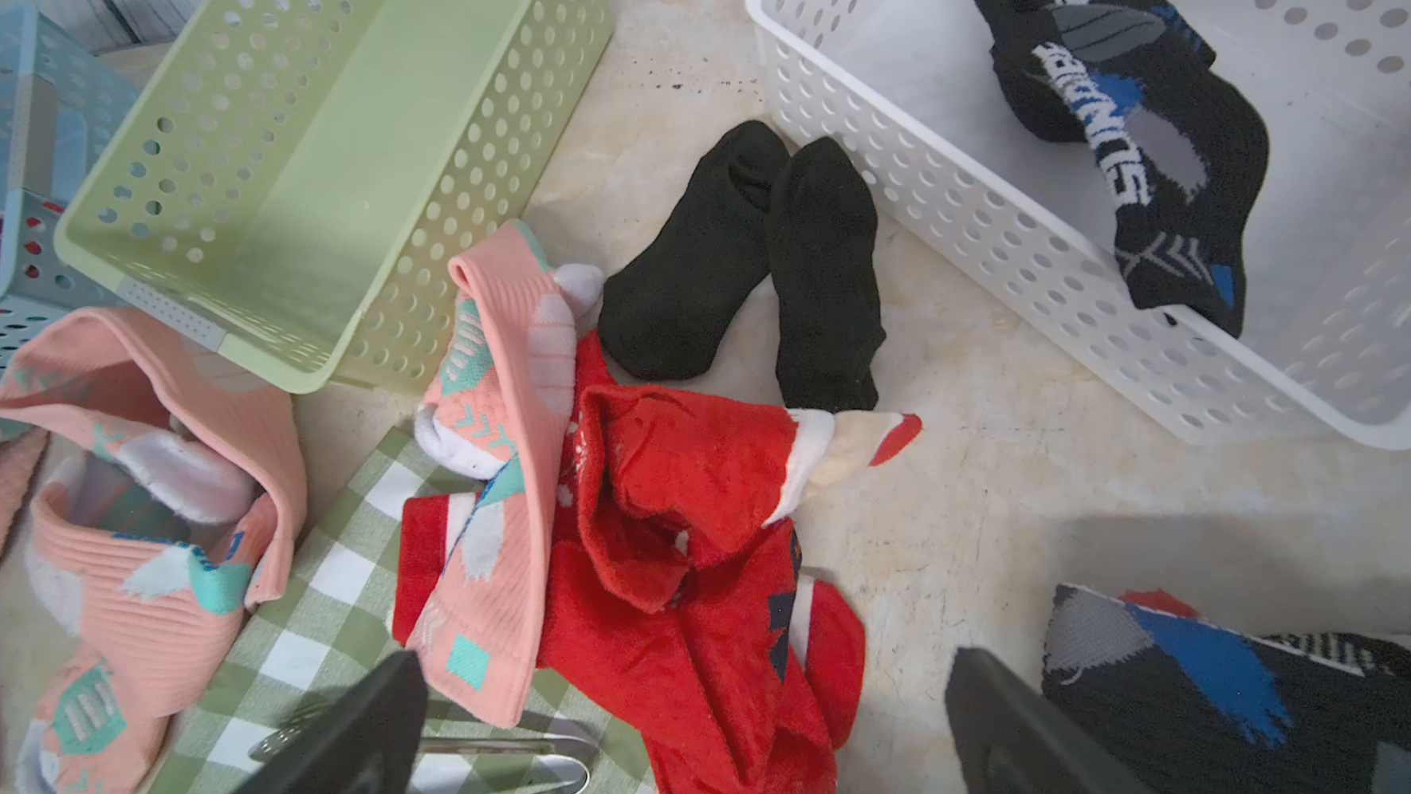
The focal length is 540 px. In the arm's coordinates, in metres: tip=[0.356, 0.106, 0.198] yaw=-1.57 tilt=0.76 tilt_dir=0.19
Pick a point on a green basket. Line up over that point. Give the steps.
Green basket: at (334, 177)
Where the gripper would land: (751, 578)
Gap right in the picture ≈ -0.282 m
Gap up in the picture ≈ 0.232 m
Picture right, in the arm's axes = (cos(yaw), sin(yaw)) = (cos(-1.57), sin(-1.57)) = (0.001, -1.000)
Picture up, in the arm's axes = (-sin(yaw), cos(yaw)) = (1.000, 0.001)
Move = gap right × picture right + gap up × picture up = -0.282 × (0.001, -1.000) + 0.232 × (1.000, 0.001) = (0.232, 0.282) m
Goal = tip + move = (0.356, 0.106) + (0.232, 0.282) = (0.588, 0.388) m
Length of the move = √(0.232² + 0.282²) = 0.365 m
Lined up before moving (within 0.02 m)? 0.365 ≥ 0.02, so no
